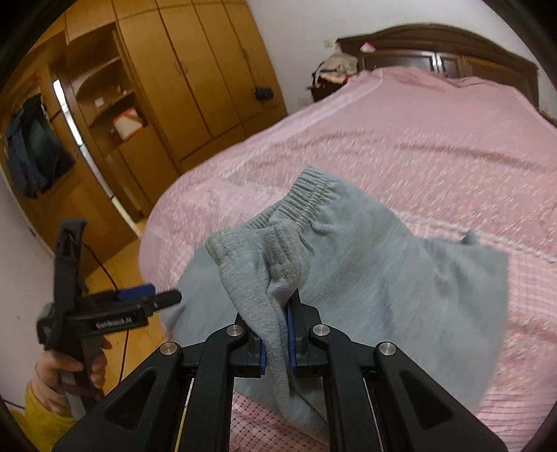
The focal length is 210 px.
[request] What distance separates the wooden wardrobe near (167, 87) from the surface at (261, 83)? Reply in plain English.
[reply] The wooden wardrobe near (167, 87) and the surface at (261, 83) sit about 1.24m from each other.
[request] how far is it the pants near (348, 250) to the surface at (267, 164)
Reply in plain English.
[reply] The straight-line distance between the pants near (348, 250) and the surface at (267, 164) is 0.32m.
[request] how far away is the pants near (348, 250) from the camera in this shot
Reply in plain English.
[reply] The pants near (348, 250) appears at a camera distance of 0.15m.
